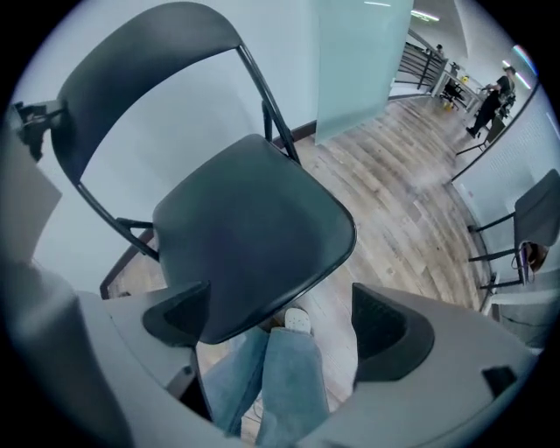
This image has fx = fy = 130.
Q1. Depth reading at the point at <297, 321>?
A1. From where the picture was taken, the point at <297, 321> is about 46.7 cm away.

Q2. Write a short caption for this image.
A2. A dark folding chair by a white wall, seen through a gripper's fisheye camera.

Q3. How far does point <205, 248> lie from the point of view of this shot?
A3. The camera is separated from point <205, 248> by 22.9 cm.

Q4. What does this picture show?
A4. A fisheye view from a gripper shows a black folding chair on a wood-look floor, with a person's legs in blue trousers below and an office-like space in the background.

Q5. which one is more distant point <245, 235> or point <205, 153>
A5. Of point <245, 235> and point <205, 153>, the one farther from the camera is point <205, 153>.

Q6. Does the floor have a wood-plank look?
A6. Yes, the floor looks like wood planks.

